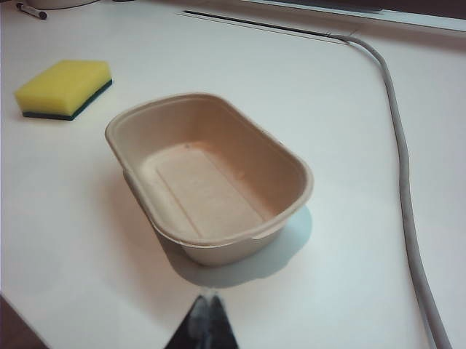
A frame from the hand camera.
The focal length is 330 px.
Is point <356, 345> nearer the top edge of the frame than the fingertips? No
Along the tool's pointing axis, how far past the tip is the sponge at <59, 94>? About 30.5 cm
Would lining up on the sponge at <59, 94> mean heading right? No
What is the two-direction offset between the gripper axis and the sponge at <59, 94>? Left by 20.1 cm, then down by 4.0 cm
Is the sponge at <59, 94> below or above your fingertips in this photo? Above
